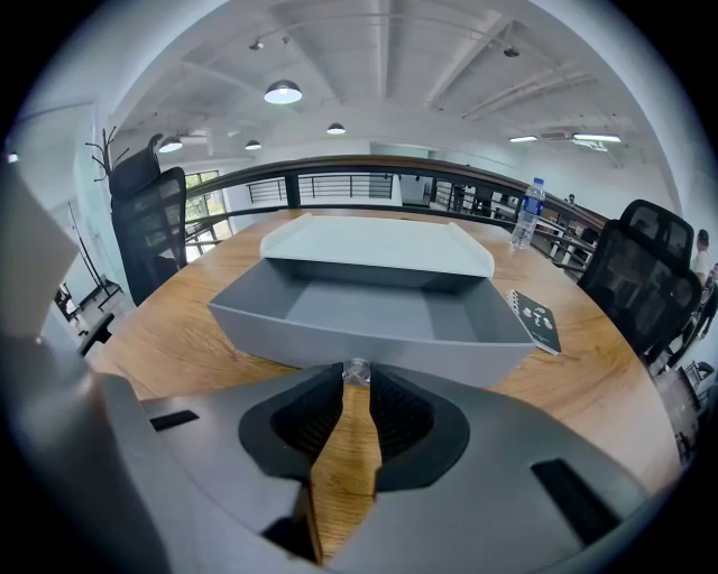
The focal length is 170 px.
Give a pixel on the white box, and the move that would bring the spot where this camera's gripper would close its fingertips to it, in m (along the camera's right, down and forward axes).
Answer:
(376, 244), offset (0.024, -0.097, 0.077)

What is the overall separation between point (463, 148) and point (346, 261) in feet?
20.441

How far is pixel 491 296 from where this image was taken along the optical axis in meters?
0.139

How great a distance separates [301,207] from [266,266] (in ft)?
2.442

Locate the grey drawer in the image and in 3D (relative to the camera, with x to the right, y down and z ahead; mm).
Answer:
[360, 324], at (0, 38, 159)

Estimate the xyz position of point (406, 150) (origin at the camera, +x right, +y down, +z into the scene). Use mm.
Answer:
(1424, -4148, 4348)

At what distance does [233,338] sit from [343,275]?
0.476ft

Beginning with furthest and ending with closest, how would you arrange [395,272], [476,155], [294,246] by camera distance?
[476,155], [395,272], [294,246]

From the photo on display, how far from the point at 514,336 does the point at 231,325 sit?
232mm

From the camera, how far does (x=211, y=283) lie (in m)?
0.237

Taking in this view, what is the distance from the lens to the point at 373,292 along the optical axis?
8.13 inches

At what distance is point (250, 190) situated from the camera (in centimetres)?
532.1

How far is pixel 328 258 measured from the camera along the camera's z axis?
0.159 m

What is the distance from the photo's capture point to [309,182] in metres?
5.194

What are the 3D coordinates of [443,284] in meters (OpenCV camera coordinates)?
(0.105, -0.001, 0.202)

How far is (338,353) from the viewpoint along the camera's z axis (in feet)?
0.370

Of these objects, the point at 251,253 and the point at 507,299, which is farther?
the point at 251,253

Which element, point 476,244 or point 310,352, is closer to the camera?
point 310,352

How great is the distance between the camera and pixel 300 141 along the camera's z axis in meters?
4.280
